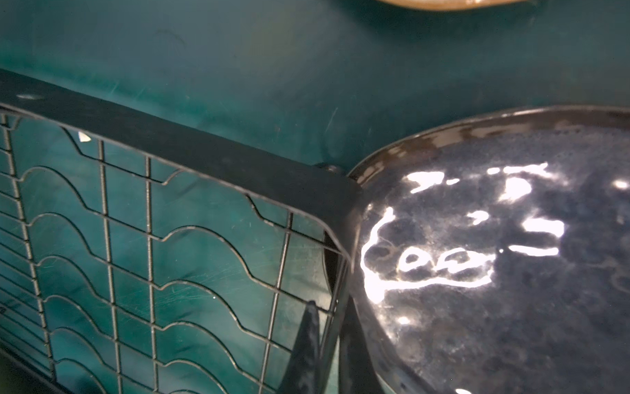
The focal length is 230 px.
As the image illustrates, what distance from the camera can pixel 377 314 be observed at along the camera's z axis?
12.6 centimetres

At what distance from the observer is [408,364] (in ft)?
0.435

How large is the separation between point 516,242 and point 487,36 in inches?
3.40

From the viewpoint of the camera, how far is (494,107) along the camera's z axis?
9.9 cm

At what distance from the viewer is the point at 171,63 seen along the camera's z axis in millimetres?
136

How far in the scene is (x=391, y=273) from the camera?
0.396 feet

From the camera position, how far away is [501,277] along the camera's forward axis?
0.371ft

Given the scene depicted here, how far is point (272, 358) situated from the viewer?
0.176 m

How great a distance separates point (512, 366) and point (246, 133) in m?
0.185

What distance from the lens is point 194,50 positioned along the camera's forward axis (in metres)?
0.130

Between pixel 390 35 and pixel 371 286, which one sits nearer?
pixel 390 35

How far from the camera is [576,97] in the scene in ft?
0.293

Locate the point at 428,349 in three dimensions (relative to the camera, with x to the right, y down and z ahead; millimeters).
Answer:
(60, 75, 127)

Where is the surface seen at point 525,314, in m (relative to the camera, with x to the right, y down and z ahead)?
(0.103, 0.053, 0.116)

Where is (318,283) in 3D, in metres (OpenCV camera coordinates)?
(0.003, 0.049, 0.147)

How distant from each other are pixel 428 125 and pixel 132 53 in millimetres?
180

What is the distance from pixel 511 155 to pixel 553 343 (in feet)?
0.300

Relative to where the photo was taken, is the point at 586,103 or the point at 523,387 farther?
the point at 523,387

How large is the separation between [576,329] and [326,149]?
14.4 centimetres

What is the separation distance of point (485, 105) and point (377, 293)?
0.321 ft

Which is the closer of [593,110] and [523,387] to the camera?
[593,110]
